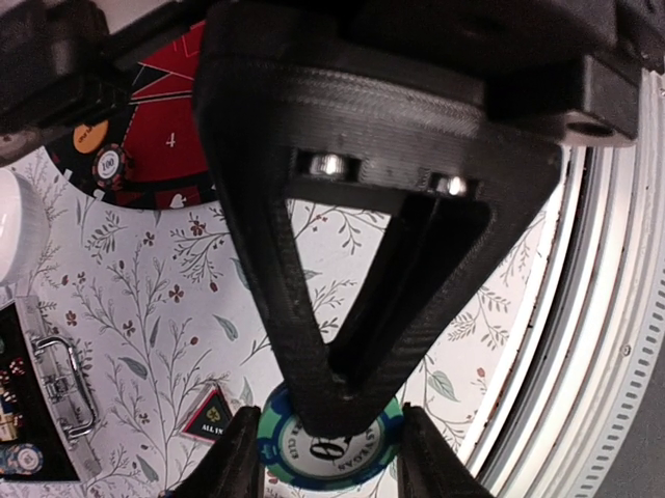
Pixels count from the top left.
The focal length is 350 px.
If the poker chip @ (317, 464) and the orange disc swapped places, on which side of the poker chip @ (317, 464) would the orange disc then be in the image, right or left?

right

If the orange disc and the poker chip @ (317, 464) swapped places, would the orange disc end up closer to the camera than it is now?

yes

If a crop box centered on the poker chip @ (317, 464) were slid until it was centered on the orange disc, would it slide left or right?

left

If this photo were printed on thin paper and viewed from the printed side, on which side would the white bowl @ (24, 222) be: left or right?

left

